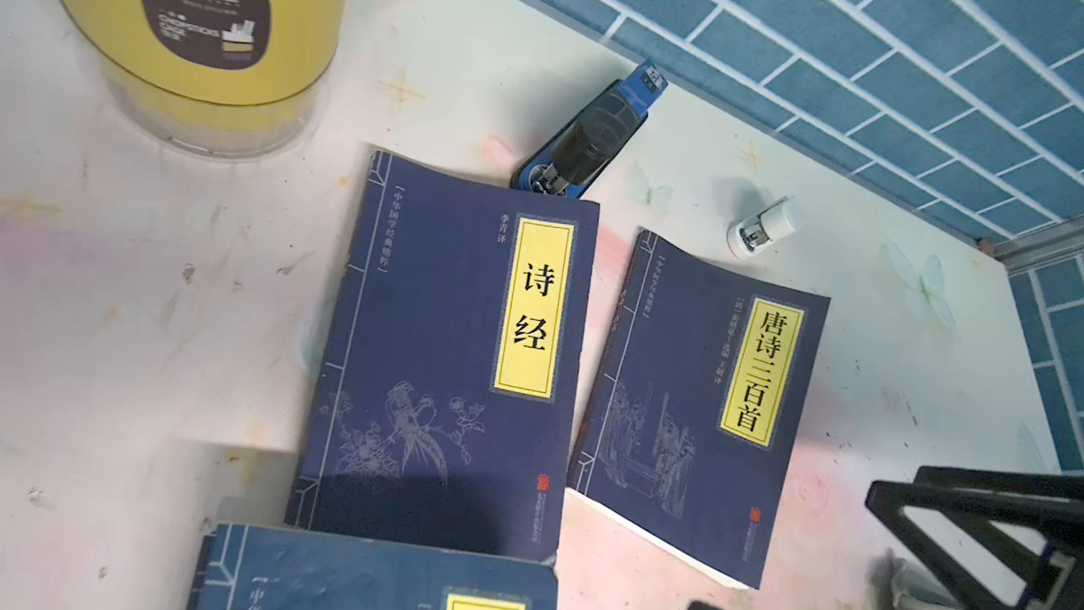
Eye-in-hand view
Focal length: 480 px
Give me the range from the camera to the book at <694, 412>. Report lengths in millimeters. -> 306 mm
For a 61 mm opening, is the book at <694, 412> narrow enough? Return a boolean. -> False
